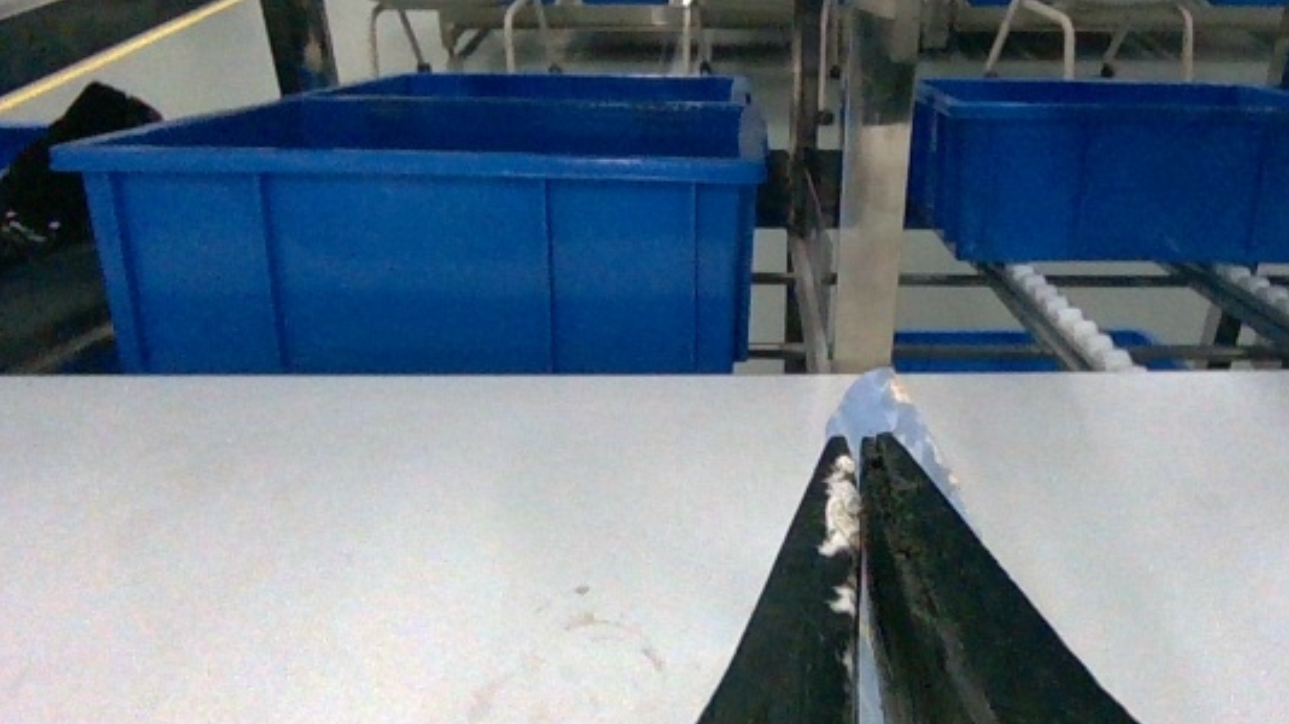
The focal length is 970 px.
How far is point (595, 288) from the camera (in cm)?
66.7
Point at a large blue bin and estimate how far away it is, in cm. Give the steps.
Pixel: (317, 232)
Endpoints: (97, 235), (749, 235)
Span in the image = 749 - 97 = 652 px
Physical span ≈ 44.1 cm
Depth = focal length × physical span / span in the image = 970 × 44.1 / 652 = 65.6 cm
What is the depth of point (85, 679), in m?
0.41
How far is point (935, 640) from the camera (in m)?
0.07
